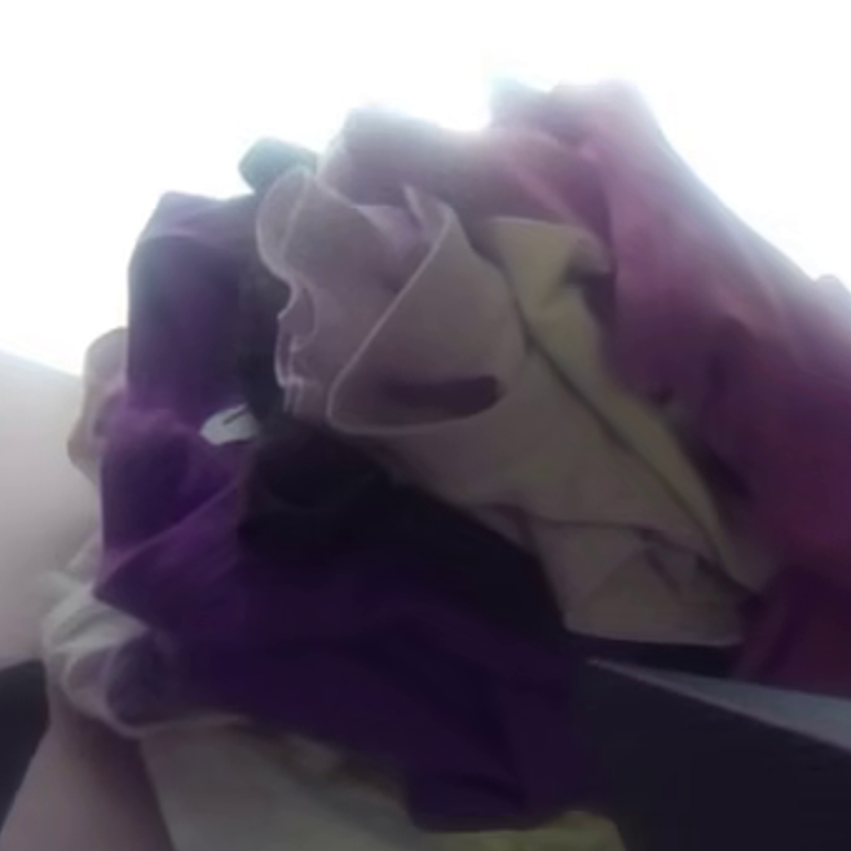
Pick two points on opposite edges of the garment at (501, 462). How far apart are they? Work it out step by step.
Real size ≈ 17.7 cm
Opposite edges: (267, 193), (654, 638)
Size in pixels = √((654 − 267)² + (638 − 193)²) = 590 px
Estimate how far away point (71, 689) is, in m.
0.258
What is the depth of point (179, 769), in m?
0.251
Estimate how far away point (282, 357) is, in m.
0.238
